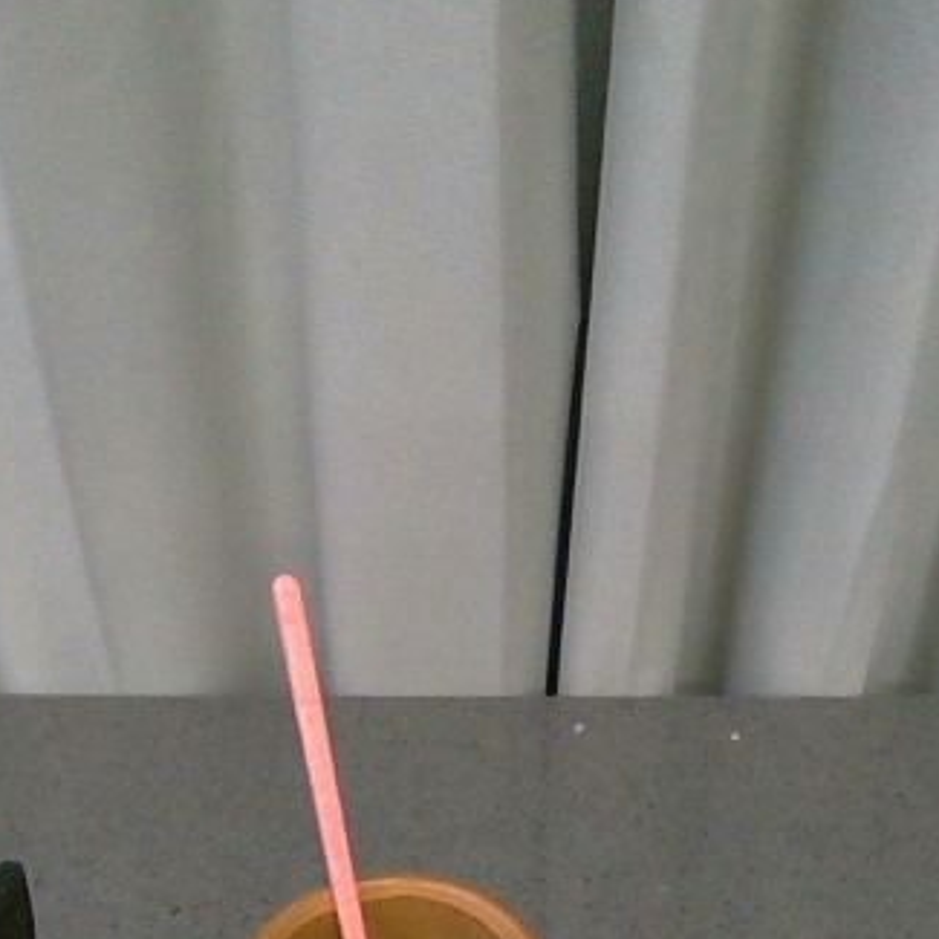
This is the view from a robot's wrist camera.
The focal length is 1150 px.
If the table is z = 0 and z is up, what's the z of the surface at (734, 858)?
It's 0.0 cm up.
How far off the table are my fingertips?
The tips are 28.2 cm up.
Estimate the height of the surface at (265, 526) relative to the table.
It's 8.6 cm up.
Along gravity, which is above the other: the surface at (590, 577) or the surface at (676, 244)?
It's the surface at (676, 244).
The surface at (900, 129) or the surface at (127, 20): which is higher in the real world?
The surface at (127, 20) is higher.
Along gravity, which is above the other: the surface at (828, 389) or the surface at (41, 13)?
It's the surface at (41, 13).
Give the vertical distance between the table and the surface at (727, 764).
It's 0.0 cm up.
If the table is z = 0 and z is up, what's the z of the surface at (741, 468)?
Its height is 11.6 cm.
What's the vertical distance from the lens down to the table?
The camera is at 35.2 cm.
